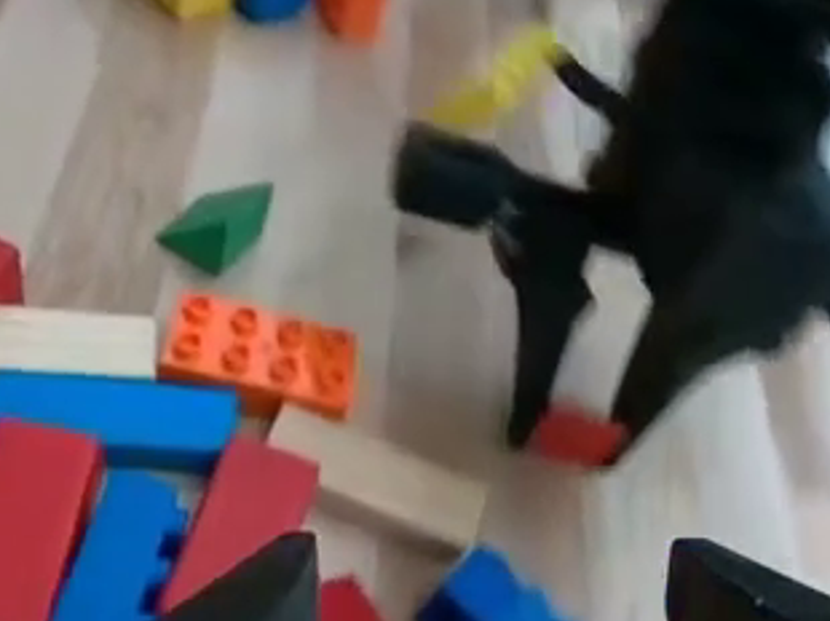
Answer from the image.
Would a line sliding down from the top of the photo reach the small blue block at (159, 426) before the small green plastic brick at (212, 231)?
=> no
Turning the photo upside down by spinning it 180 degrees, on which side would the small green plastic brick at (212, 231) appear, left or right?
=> right
